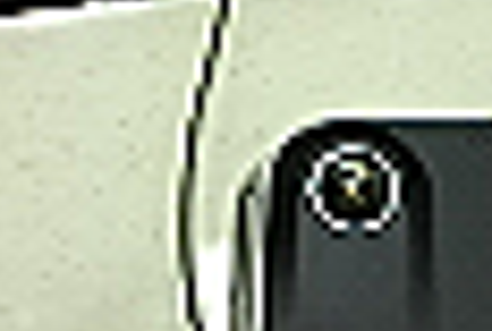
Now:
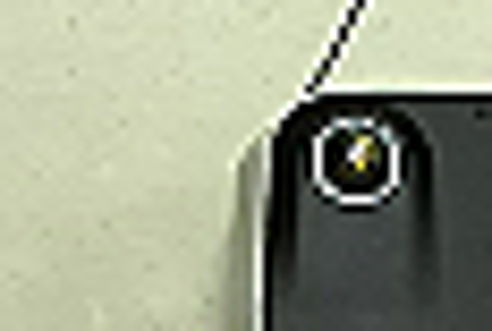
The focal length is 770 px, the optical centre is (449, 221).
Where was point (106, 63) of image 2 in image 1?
out of view
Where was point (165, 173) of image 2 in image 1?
out of view
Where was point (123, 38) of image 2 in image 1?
out of view
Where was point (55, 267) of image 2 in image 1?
out of view
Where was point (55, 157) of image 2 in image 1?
out of view
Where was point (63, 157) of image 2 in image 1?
out of view
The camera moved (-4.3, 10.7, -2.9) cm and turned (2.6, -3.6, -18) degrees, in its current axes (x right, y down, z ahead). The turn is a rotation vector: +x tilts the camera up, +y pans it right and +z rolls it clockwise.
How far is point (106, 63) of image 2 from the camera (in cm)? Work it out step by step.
In image 1: out of view, so can't triangulate
Depth ≈ 75.5 cm
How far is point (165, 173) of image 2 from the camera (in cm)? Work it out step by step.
In image 1: out of view, so can't triangulate
Depth ≈ 74.6 cm
